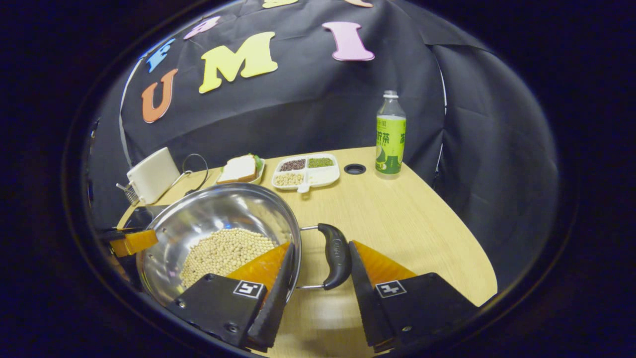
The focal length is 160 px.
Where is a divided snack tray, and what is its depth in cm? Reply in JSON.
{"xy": [319, 177], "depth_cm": 36.7}
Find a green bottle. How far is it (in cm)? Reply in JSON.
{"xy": [391, 117], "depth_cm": 26.5}
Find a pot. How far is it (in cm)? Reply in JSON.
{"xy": [241, 205], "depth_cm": 23.0}
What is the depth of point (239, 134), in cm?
57.5
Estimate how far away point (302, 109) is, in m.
0.556
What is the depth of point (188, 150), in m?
0.554
